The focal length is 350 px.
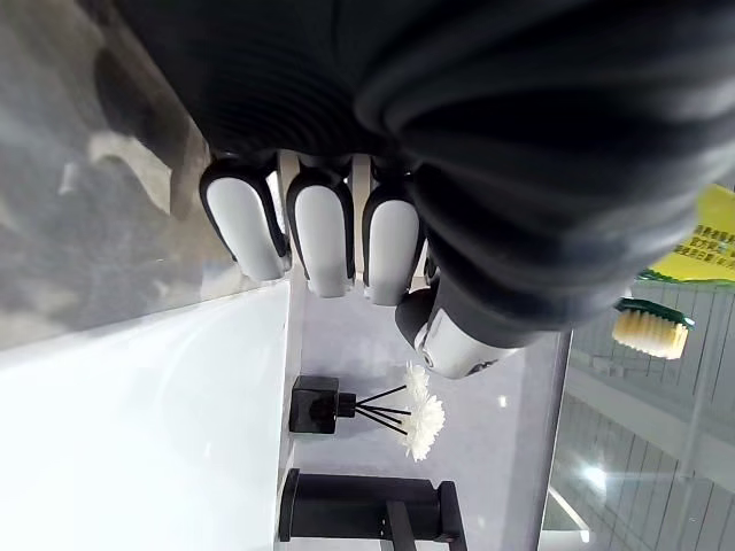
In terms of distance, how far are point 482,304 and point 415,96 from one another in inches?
1.69

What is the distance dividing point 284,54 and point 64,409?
0.106m

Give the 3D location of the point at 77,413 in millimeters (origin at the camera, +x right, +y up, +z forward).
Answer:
(-85, -36, 100)

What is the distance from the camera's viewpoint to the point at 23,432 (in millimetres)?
86

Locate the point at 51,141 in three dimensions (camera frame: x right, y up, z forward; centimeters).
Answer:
(-7.1, 3.2, 7.7)

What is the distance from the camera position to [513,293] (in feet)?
0.233

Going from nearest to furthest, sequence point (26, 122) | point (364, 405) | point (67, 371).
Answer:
point (26, 122) → point (67, 371) → point (364, 405)

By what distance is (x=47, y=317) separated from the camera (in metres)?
0.085

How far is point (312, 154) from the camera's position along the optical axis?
86mm

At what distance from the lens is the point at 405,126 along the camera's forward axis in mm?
64

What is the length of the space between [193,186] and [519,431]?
0.770 m

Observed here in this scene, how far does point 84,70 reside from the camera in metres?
0.081

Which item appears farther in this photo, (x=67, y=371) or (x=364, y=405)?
(x=364, y=405)

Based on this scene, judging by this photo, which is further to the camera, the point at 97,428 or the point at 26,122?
the point at 97,428

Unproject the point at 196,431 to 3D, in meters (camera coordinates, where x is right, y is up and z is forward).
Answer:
(-0.087, -0.069, 0.172)

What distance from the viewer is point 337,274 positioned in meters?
0.116

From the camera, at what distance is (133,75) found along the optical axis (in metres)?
0.096

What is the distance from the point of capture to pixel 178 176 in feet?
0.406

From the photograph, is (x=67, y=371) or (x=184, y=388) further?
(x=184, y=388)

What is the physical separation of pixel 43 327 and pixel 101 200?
3.5 centimetres

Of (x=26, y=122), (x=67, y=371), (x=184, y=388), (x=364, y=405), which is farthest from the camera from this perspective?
(x=364, y=405)

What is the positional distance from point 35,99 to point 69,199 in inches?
0.86
